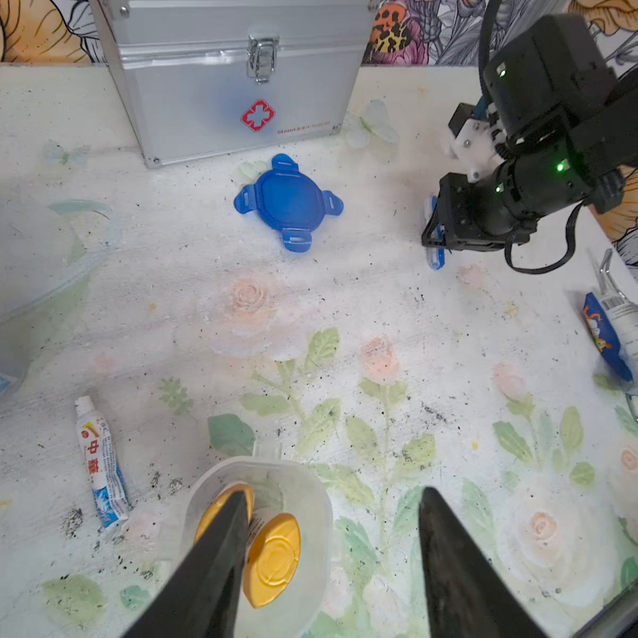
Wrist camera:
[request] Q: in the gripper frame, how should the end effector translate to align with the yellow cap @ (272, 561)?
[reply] left by 1.3 in, down by 4.1 in
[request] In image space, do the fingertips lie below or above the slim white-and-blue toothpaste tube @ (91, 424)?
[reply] below
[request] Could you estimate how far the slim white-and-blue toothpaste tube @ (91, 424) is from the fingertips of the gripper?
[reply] 10.5 in
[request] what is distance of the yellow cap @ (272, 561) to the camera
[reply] 7.3 in
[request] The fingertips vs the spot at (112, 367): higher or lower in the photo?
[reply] lower
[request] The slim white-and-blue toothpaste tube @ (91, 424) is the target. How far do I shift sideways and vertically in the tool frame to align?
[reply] left by 7.5 in, down by 4.4 in
